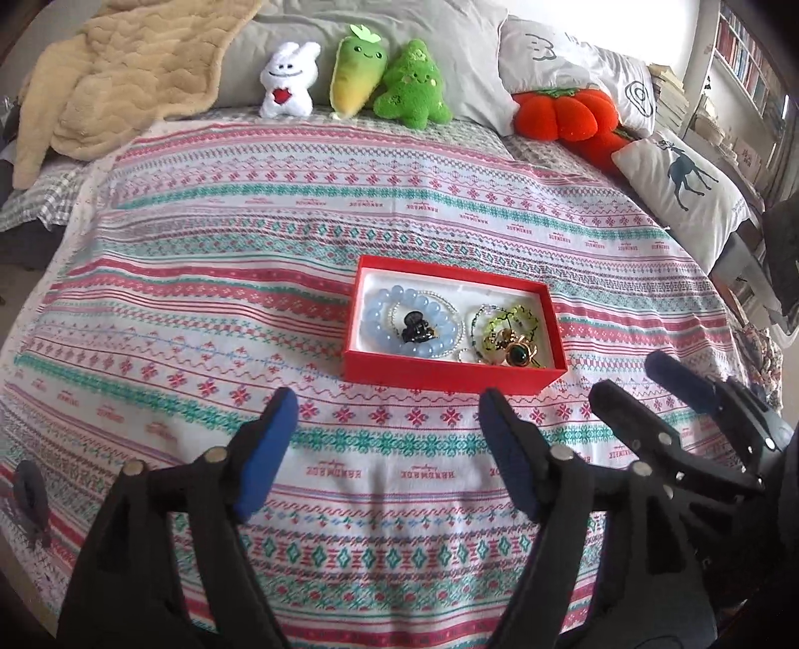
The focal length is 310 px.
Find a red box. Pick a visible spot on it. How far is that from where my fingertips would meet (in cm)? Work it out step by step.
Where the fingertips would meet: at (385, 394), depth: about 13.1 cm
Red box: at (373, 368), depth: about 22.0 cm
Ahead = object depth - fingertip depth = 22.0 - 13.1 = 8.9 cm
Right of the fingertips: about -0.9 cm
Down from the fingertips: about 0.4 cm
Straight-line distance = sqrt(ahead^2 + right^2 + down^2) = sqrt(8.9^2 + (-0.9)^2 + 0.4^2) = 9.0 cm
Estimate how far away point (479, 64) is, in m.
0.53
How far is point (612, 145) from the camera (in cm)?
54.9
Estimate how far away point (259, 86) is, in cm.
49.6
